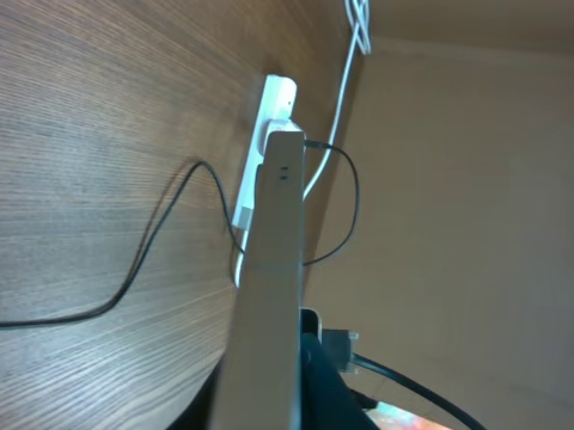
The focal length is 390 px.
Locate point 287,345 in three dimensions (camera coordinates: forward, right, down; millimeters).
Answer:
(68, 0, 23)

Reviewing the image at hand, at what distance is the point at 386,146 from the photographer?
2.751 feet

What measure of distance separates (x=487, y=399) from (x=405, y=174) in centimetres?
48.1

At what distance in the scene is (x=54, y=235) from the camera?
27.5 centimetres

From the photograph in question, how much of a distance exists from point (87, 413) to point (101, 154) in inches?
9.73

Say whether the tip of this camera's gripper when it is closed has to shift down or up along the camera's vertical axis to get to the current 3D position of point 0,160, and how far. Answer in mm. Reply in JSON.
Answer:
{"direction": "up", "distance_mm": 67}

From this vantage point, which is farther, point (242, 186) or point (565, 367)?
point (565, 367)

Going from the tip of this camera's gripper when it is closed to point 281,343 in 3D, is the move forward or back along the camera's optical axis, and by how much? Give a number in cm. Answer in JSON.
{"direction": "back", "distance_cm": 2.7}

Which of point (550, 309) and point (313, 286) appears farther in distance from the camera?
point (313, 286)

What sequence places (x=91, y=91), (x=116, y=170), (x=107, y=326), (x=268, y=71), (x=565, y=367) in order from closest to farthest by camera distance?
(x=91, y=91) < (x=116, y=170) < (x=107, y=326) < (x=268, y=71) < (x=565, y=367)

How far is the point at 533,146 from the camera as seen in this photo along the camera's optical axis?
74.1 cm

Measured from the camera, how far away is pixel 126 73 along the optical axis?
0.294 m

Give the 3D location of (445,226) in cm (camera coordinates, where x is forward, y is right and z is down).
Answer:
(79.6, 32.3, 2.3)

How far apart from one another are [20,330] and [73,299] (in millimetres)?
43

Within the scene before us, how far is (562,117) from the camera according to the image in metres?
0.725

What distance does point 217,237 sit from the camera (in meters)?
0.486

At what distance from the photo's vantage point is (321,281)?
35.73 inches

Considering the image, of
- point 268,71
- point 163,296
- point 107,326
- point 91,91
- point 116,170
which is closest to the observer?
point 91,91

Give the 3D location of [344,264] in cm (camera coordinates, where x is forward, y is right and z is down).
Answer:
(88.3, 13.1, 11.3)

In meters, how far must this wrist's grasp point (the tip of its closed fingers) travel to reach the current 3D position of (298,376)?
0.032

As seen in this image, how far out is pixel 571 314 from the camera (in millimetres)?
718

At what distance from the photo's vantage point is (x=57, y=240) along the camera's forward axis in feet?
0.913

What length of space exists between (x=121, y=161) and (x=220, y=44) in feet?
0.536

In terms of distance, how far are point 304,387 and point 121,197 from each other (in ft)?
0.962

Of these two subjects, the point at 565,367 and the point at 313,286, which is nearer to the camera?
the point at 565,367

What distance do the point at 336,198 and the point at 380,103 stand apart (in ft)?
0.748

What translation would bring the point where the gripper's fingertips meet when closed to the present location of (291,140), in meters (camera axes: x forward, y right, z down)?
(0.027, 0.004, -0.057)
